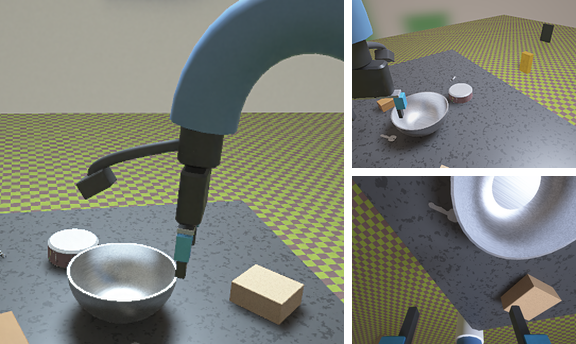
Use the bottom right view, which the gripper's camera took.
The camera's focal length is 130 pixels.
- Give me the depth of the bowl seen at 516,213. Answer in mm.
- 190 millimeters
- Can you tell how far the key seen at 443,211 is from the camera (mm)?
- 197 millimeters
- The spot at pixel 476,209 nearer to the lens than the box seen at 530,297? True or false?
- true
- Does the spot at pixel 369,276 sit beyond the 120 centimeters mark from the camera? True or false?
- true
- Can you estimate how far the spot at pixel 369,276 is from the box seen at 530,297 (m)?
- 1.727 meters
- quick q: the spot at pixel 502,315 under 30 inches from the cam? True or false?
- true
